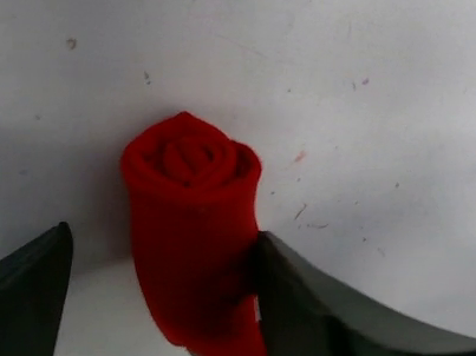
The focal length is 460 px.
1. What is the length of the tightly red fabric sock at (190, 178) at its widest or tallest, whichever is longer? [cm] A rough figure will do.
~8 cm
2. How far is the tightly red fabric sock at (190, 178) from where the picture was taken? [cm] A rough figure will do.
~13 cm
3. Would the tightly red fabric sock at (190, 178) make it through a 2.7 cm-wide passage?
no
